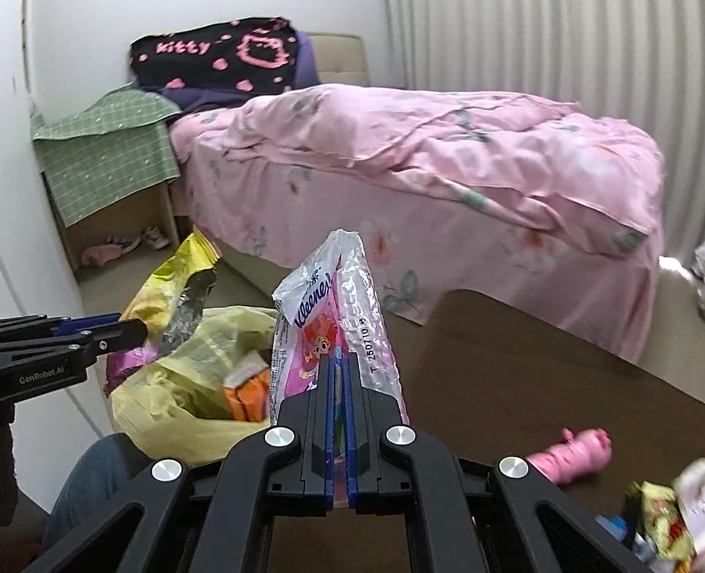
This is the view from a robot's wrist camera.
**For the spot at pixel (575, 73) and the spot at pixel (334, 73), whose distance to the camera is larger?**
The spot at pixel (334, 73).

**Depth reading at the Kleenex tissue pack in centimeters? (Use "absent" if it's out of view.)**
13.7 centimeters.

